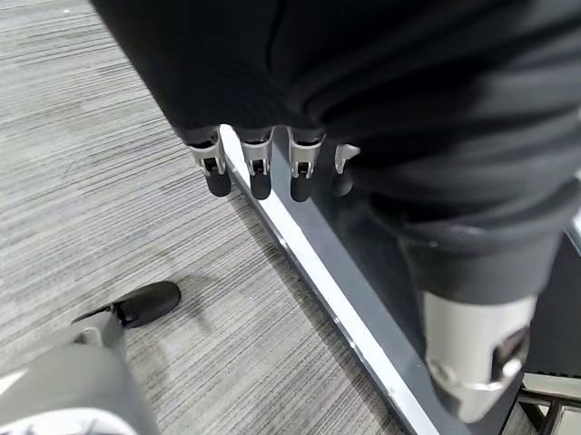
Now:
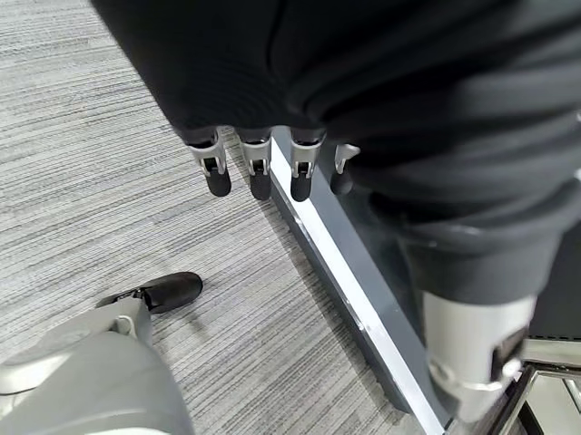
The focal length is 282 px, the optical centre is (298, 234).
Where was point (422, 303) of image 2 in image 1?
on the gripper
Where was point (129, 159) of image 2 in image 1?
[131, 227]
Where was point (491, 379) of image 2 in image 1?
on the gripper
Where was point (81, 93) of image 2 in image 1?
[77, 163]
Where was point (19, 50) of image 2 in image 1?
[9, 124]
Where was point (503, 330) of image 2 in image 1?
on the gripper
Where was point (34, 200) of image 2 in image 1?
[37, 284]
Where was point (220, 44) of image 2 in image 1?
on the gripper
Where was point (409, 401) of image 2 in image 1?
out of view
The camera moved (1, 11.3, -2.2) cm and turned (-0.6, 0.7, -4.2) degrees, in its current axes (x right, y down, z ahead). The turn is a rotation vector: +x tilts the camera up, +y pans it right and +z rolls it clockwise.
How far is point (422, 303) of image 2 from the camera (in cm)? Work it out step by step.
In image 1: it moves with the camera, so can't triangulate
Estimated depth ≈ 7.0 cm
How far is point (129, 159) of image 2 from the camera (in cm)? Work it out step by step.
In image 1: (131, 227)
Lens distortion: small
Corrected for the turn = (131, 227) rotated by (0.6, -0.7, 4.2) degrees = (127, 212)
Shift in y = 212 - 159 = 53 px
Pixels from centre = 212 - 234 = -22 px
Depth = (focal length * move down - pixels from centre * move ahead) / shift = (282 * 11.3 - (-22) * (-2.2)) / 53 = (3186.6 - 48.4) / 53 = 3138.2 / 53 = 59.2 cm
